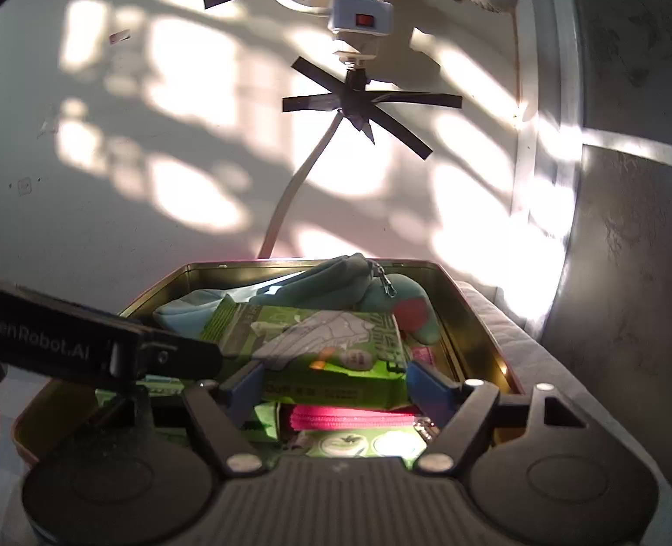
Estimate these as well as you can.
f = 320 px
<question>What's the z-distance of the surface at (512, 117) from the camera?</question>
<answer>Approx. 15.3 inches.</answer>
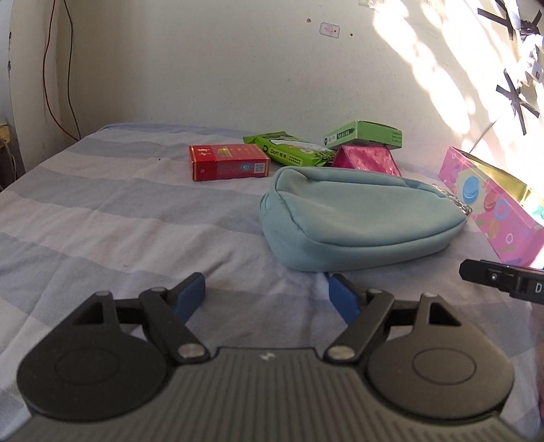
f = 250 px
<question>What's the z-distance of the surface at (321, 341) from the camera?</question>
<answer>Approx. 5.0 inches.</answer>
